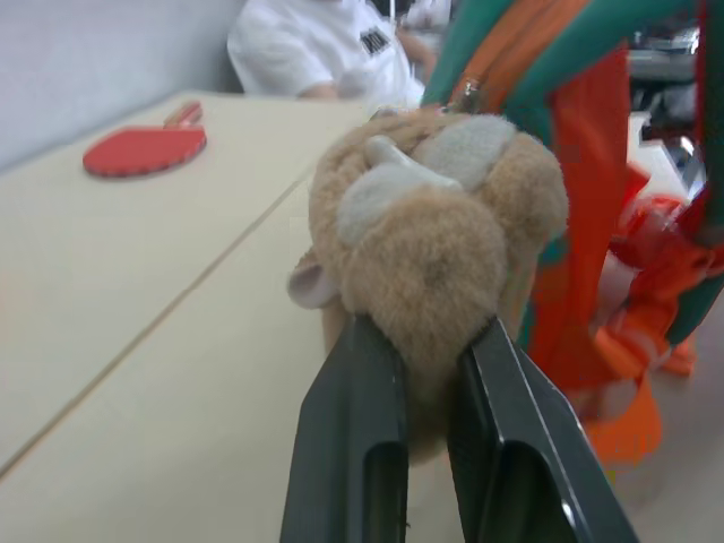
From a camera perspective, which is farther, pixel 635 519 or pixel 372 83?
pixel 372 83

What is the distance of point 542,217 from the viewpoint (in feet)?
0.279

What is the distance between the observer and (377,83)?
2.982 feet

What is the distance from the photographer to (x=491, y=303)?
0.071 metres

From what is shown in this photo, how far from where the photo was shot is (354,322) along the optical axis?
0.237ft

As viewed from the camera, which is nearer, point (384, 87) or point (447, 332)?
point (447, 332)

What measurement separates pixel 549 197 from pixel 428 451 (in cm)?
5.2

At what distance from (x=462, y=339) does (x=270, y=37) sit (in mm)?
959

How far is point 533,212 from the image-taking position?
8.4cm

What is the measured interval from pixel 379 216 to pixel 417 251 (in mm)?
13

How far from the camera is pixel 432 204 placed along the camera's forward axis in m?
0.074

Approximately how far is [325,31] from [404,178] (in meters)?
0.931

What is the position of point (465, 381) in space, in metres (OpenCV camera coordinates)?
(0.015, 0.016, 0.065)

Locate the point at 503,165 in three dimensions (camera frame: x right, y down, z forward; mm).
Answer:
(28, -21, 88)

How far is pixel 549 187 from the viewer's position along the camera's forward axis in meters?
0.085

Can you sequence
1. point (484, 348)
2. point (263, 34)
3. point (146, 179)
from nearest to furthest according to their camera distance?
point (484, 348)
point (146, 179)
point (263, 34)

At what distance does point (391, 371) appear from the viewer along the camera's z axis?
0.205 ft

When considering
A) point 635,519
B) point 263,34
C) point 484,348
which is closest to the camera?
point 484,348

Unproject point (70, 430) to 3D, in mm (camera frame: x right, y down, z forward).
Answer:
(-166, 90, 251)

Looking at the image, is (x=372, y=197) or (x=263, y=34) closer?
(x=372, y=197)

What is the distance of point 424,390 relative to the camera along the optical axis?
2.74 inches

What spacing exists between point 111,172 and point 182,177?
0.083 m
